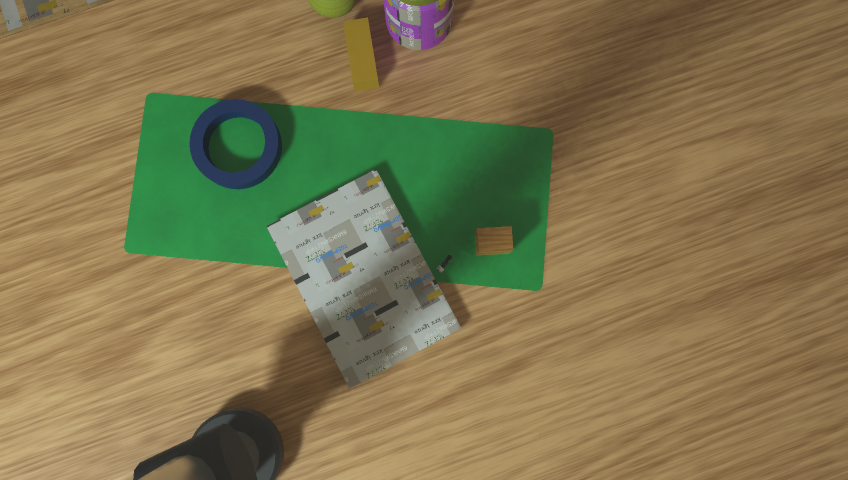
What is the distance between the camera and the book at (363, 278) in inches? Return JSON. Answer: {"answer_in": 33.7}
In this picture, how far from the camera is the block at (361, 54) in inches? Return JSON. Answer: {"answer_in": 34.6}
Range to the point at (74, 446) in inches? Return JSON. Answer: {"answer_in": 33.4}
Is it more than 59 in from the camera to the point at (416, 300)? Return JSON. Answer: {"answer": false}
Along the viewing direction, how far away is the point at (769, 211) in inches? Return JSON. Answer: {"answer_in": 34.8}
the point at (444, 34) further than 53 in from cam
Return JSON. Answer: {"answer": false}
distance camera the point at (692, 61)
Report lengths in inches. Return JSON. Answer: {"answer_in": 35.7}
